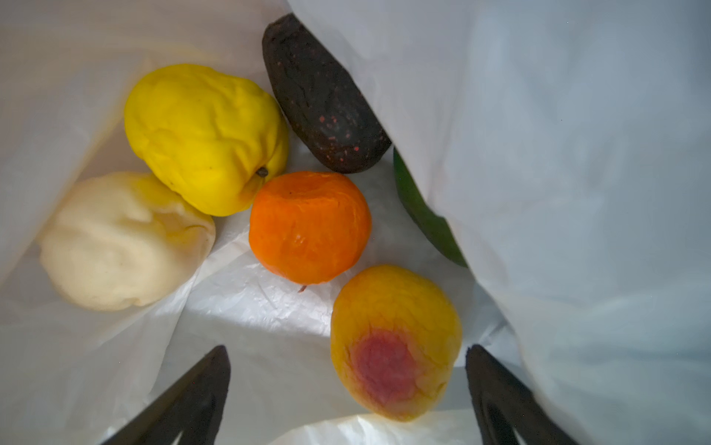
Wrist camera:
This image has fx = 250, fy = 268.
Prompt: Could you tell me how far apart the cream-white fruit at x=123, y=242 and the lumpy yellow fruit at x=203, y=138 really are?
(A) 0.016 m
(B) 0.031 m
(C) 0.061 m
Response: C

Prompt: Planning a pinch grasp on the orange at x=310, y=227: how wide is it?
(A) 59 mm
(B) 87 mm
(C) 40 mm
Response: A

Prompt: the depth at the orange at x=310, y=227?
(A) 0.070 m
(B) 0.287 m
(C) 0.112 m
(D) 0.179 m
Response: C

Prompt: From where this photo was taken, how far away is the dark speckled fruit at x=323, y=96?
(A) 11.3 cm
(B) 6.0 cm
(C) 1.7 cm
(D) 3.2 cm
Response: A

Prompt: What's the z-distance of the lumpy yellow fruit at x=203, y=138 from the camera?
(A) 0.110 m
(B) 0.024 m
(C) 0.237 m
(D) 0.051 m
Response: A

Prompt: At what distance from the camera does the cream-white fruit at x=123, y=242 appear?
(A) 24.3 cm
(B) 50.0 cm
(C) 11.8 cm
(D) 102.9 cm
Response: C

